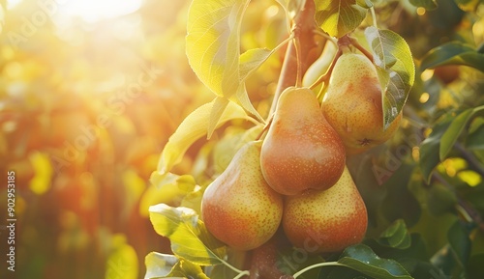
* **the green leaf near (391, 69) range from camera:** 26 in.
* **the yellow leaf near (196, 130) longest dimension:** 3 in.
